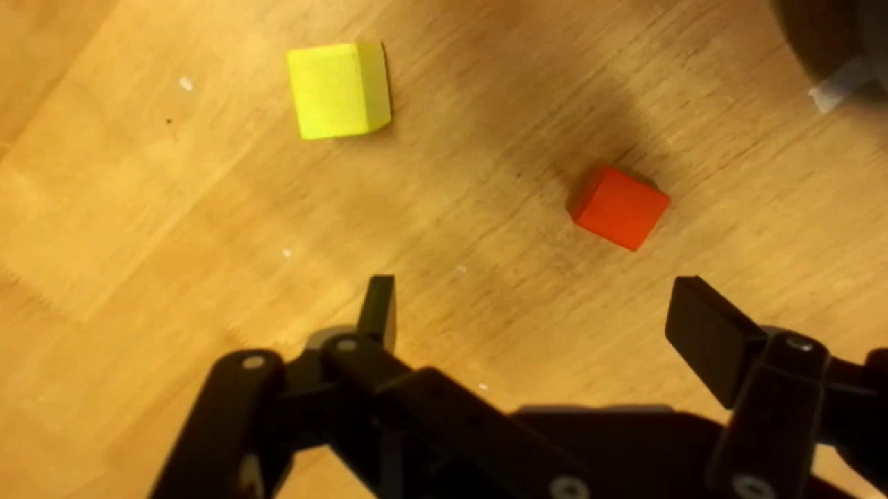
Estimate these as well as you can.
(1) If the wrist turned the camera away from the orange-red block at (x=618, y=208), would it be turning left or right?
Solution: Left.
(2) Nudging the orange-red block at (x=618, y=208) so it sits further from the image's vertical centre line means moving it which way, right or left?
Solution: Right.
